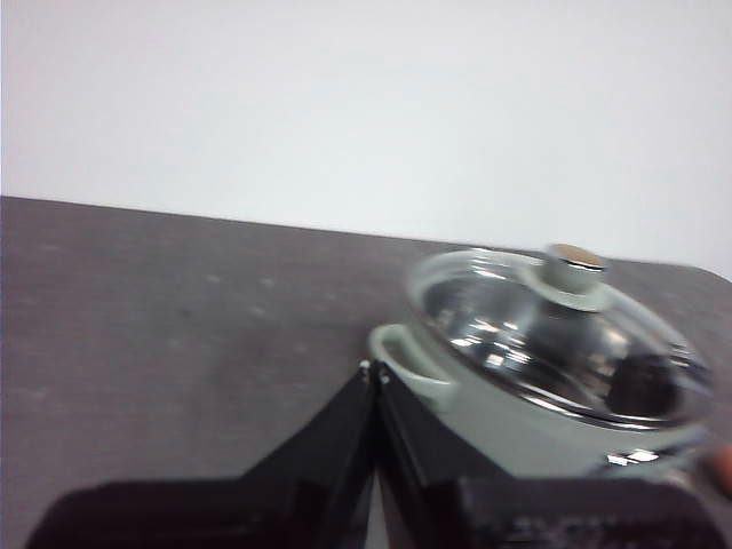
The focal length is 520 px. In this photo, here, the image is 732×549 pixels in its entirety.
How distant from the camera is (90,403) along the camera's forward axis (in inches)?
16.38

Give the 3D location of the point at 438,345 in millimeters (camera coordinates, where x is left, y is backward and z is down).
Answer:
(-43, -348, 48)

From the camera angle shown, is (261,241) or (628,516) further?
(261,241)

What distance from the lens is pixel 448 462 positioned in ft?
0.271

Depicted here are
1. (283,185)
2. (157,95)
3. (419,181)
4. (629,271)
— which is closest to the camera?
(157,95)

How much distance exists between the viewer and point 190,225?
771mm

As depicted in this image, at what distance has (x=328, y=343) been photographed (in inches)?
22.48

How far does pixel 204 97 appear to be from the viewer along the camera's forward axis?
72.7 cm

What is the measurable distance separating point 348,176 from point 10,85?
0.465 meters

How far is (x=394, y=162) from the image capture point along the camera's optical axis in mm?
854

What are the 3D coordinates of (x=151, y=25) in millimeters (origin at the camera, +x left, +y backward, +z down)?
(285, -667, -319)

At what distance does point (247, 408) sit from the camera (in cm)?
45.0

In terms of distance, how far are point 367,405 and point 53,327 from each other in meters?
0.485

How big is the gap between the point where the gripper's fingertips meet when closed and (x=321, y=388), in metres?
0.378

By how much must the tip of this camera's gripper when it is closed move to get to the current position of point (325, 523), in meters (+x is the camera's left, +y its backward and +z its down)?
(0.007, 0.061, 0.007)

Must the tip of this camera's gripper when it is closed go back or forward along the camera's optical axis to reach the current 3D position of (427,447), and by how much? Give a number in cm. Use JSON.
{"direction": "back", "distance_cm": 4.5}

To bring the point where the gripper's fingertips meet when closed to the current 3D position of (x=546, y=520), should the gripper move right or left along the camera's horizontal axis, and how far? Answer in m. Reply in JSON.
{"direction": "right", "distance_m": 0.017}

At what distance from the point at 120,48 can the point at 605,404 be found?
70.2cm

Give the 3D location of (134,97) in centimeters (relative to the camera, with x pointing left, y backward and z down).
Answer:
(32.3, -70.4, -23.9)

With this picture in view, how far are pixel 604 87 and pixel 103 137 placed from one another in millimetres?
785

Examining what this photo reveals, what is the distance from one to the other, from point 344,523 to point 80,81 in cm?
75.9

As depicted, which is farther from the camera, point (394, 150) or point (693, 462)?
point (394, 150)

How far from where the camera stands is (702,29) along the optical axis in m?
0.868

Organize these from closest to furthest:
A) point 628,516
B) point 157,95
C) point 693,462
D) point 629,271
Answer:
point 628,516, point 693,462, point 157,95, point 629,271

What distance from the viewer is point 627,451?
31.6cm

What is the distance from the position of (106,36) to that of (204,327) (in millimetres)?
409

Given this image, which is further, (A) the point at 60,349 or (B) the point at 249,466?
(A) the point at 60,349
